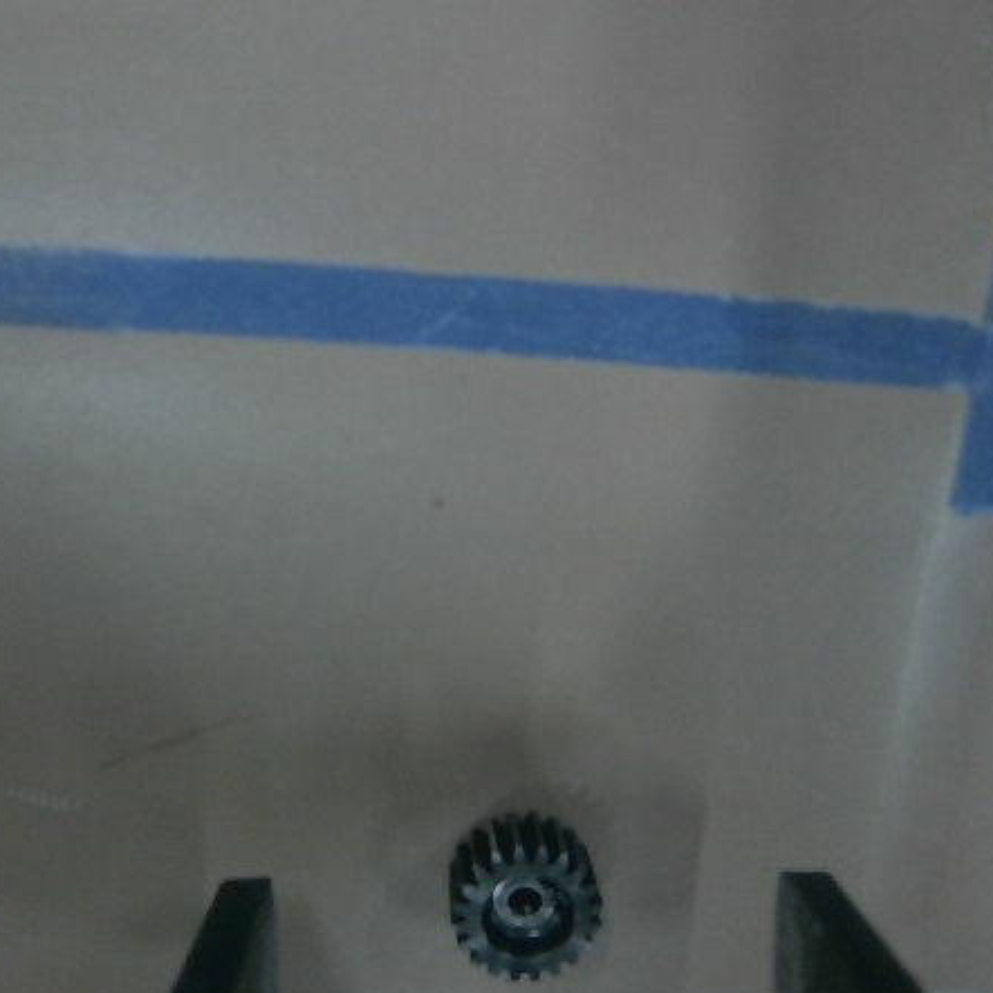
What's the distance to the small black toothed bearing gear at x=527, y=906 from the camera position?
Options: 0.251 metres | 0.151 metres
0.151 metres
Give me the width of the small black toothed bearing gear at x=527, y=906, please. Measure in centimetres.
2.1 centimetres
